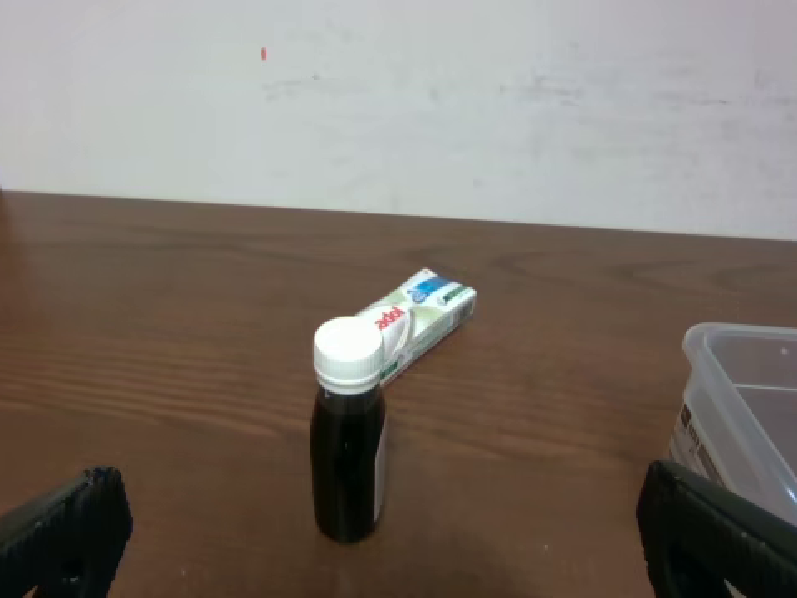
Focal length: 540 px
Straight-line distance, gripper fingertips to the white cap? Around 13.2 centimetres to the white cap.
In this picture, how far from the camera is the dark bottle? 23.4 centimetres, roughly.
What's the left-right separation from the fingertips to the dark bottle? Roughly 0.8 centimetres left.
